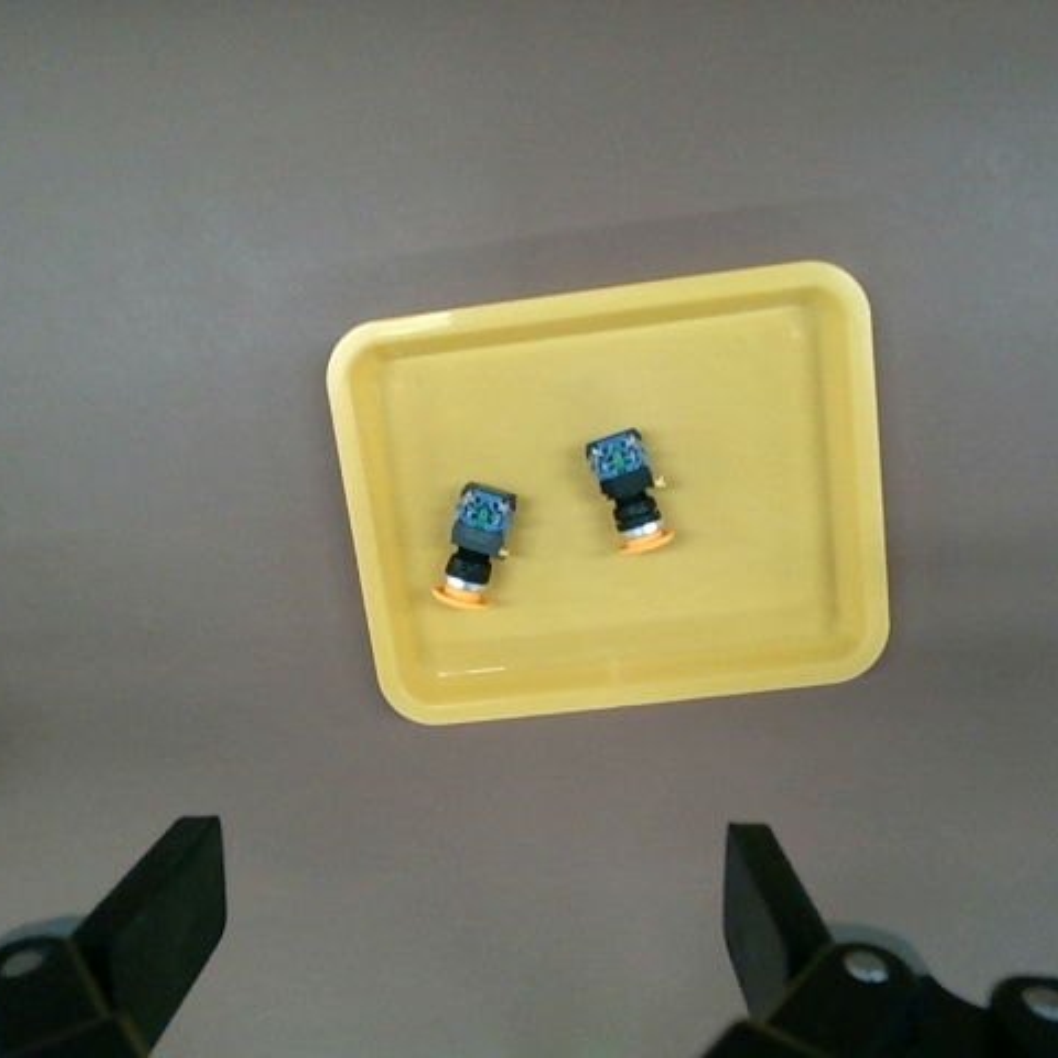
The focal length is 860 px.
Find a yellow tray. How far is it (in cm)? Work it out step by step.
Location: (781, 441)
Edges: (353, 534), (879, 464)
Size in pixels = √((879 − 353)² + (534 − 464)²) = 531 px
True size ≈ 33.3 cm
Distance = focal length × true size / size in pixels = 860 × 33.3 / 531 = 53.9 cm
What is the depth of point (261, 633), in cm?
59.4
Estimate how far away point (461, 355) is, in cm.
55.1
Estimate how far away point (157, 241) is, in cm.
54.7
